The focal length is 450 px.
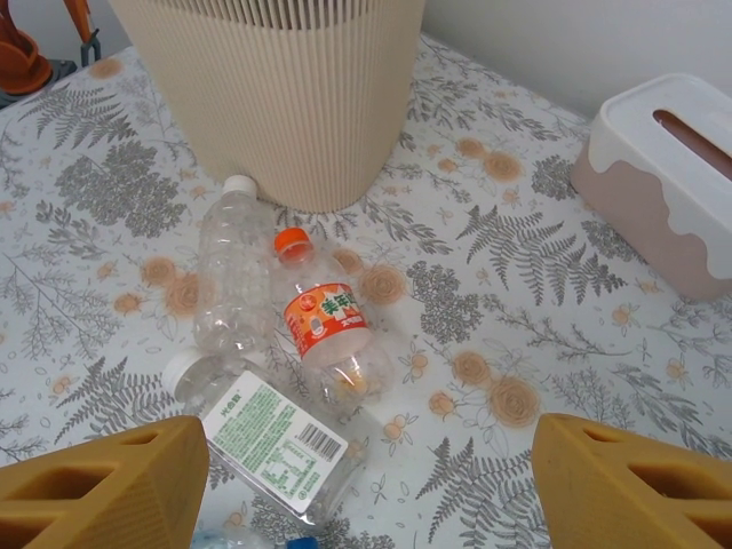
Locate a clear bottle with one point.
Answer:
(229, 275)

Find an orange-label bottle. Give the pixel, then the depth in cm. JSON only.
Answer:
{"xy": [326, 325], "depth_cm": 32.6}

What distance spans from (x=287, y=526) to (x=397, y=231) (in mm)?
267

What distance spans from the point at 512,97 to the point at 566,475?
54.1 centimetres

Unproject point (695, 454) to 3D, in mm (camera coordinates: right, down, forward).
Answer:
(53, 29, 72)

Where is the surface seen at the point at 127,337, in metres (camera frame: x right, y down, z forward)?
(-0.206, 0.055, 0.384)

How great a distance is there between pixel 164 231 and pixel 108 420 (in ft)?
0.593

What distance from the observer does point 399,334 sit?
386mm

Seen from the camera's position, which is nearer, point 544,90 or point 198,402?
point 198,402

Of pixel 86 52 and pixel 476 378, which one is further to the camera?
pixel 86 52

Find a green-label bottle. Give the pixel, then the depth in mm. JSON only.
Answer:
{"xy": [269, 440], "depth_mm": 305}

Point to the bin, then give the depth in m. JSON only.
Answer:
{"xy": [286, 92], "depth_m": 0.321}

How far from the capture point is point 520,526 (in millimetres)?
313

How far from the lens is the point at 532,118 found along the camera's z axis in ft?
1.709

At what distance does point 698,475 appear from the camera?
0.225ft

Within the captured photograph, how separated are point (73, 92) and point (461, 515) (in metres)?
0.624

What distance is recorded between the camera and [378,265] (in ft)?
1.381

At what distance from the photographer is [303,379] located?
1.204 feet

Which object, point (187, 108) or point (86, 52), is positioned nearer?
point (187, 108)

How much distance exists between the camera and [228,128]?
15.11 inches

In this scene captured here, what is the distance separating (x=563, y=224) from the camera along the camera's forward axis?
0.444 metres
